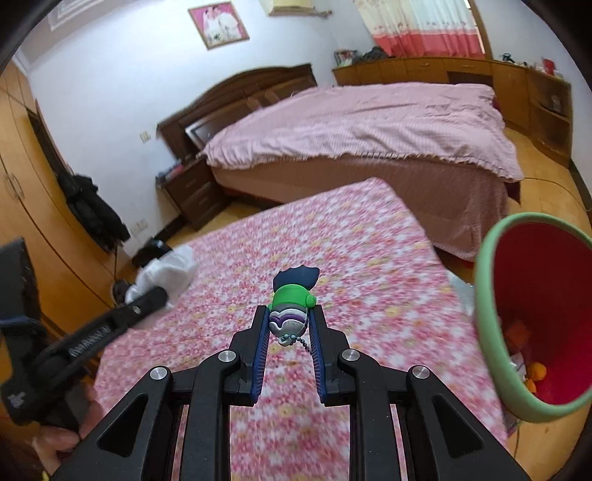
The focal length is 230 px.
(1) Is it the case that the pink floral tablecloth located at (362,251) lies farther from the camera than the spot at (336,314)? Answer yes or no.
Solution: yes
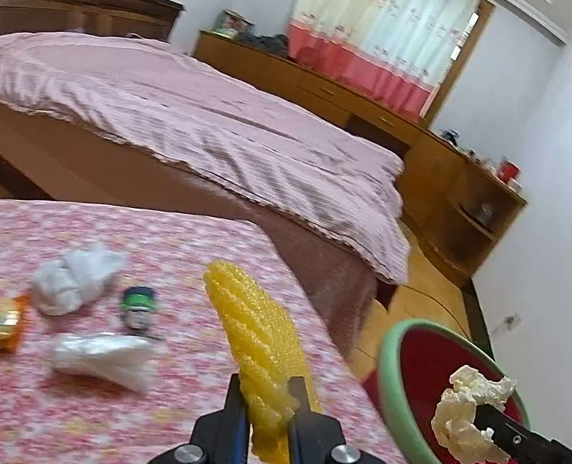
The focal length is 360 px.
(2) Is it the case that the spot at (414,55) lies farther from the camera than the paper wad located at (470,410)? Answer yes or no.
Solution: yes
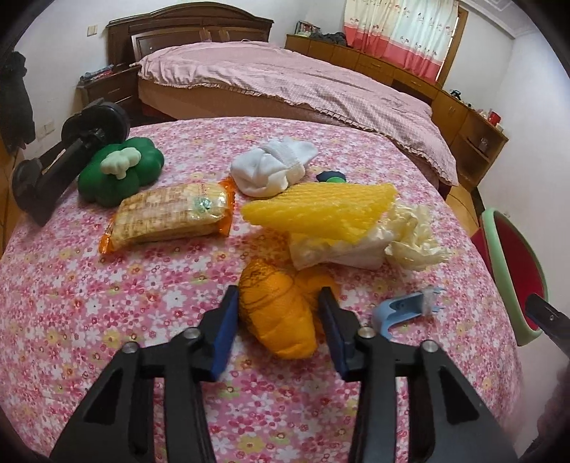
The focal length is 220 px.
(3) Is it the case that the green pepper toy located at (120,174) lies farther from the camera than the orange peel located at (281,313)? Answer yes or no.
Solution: yes
